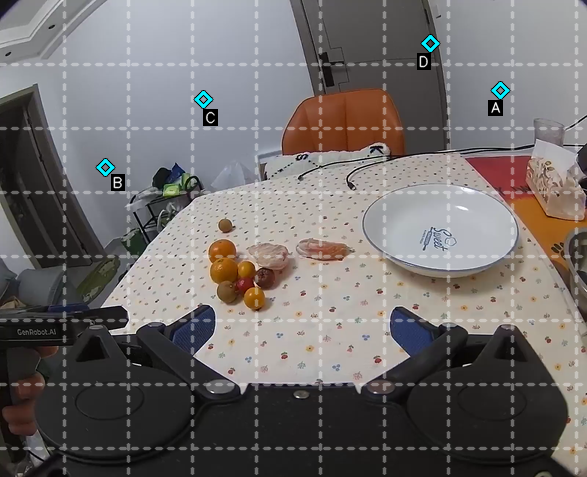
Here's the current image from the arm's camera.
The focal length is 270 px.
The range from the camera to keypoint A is 84 cm.
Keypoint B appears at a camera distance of 202 cm.
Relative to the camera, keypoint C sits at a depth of 168 cm.
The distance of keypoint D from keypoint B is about 284 cm.
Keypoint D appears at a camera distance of 128 cm.
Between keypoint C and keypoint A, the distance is 183 cm.
